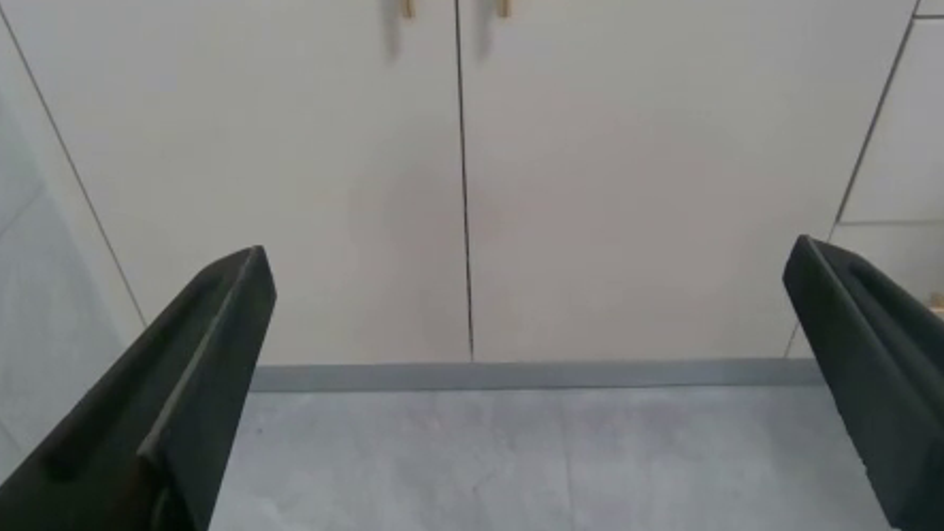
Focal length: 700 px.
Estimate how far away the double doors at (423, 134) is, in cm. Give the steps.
True size ≈ 80.0 cm
Endpoints: (62, 134), (864, 134)
Size in pixels = 864 − 62 = 802 px
Depth = focal length × true size / size in pixels = 700 × 80.0 / 802 = 69.8 cm
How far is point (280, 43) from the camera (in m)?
0.629
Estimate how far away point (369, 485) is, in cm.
92.4
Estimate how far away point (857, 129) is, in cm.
68.9
